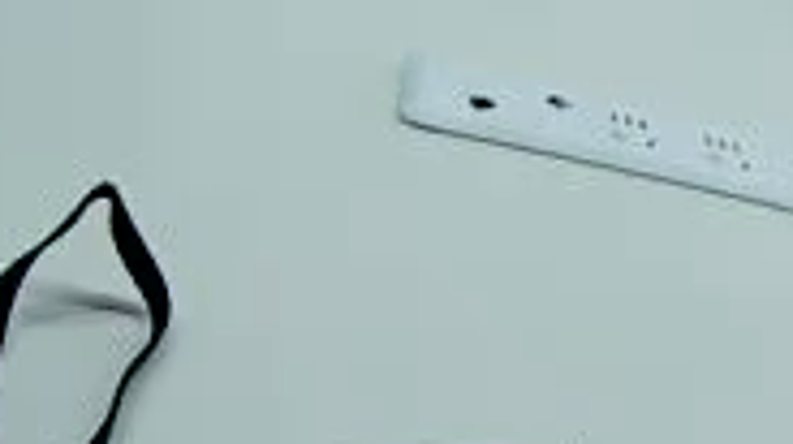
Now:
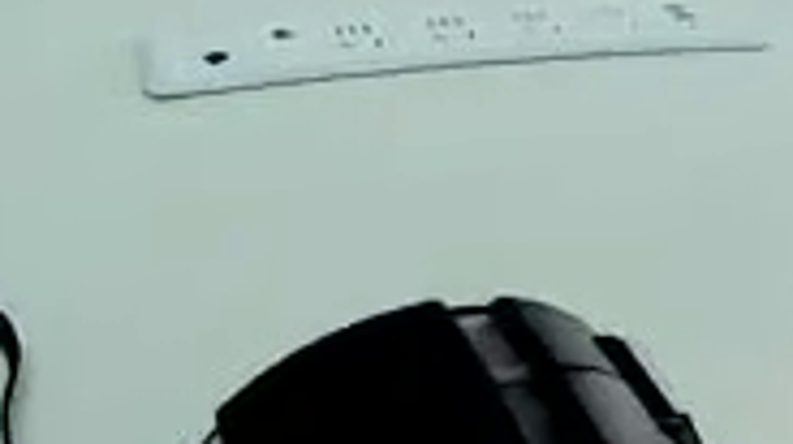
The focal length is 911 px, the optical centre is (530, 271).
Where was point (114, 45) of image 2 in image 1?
[382, 57]
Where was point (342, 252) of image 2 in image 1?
[535, 348]
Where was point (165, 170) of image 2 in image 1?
[387, 199]
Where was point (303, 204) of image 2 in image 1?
[514, 284]
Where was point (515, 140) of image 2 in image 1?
[753, 290]
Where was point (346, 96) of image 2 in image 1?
[598, 188]
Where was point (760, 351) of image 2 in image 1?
out of view
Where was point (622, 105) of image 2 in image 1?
out of view
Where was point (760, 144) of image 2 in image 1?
out of view
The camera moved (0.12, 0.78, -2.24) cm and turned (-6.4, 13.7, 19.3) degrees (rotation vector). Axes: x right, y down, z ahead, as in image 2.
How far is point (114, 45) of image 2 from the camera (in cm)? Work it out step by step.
In image 1: (382, 57)
Lens distortion: too large to triangulate
Depth: about 34.5 cm
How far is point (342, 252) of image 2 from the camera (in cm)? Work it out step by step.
In image 1: (535, 348)
Lens distortion: small
Corrected for the turn = (535, 348) rotated by (6.4, -13.7, -19.3) degrees = (326, 279)
Disparity in y = 279 - 252 = 27 px
Pixels from centre = 279 - 271 = 8 px
Depth = (focal length * move down - pixels from centre * move ahead) / disparity = (911 * 0.78 - 8 * (-2.24)) / 27 = (710.58 - (-17.92)) / 27 = 728.5 / 27 = 27.0 cm
